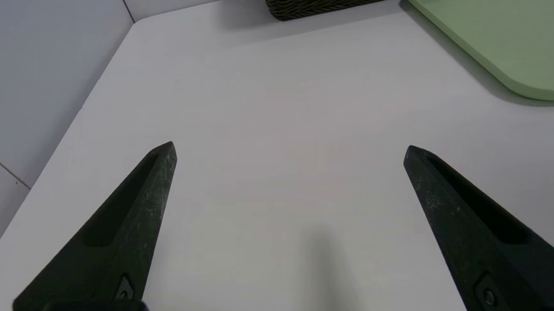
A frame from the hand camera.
**Question:** 39 cm: is the spot at (300, 136) farther than that from the camera?
**Answer:** No

**Question:** Between the spot at (130, 82) and the spot at (451, 119), which is at greater depth?
**Answer:** spot at (130, 82)

**Question:** depth of the spot at (150, 203)
Use cm.
**Answer:** 9.3

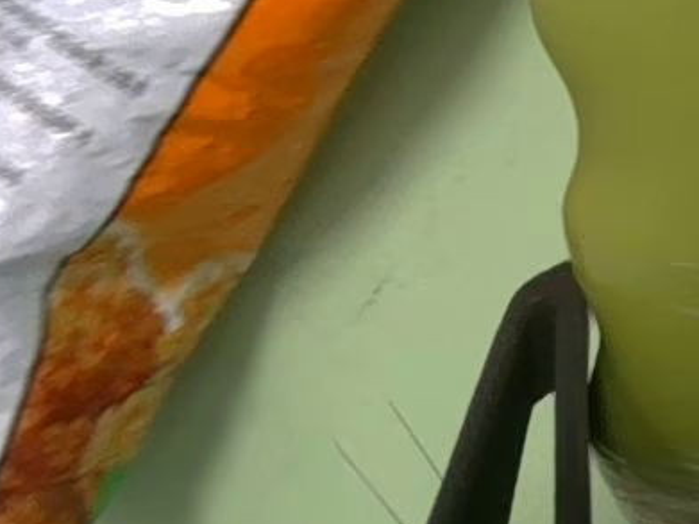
**Question:** 40 cm: is the spot at (81, 408) farther than that from the camera?
**Answer:** No

**Question:** Between the spot at (20, 99) and the spot at (485, 170), which is at greater depth?
**Answer:** spot at (485, 170)

**Question:** depth of the spot at (462, 278)
Use cm.
**Answer:** 19.8

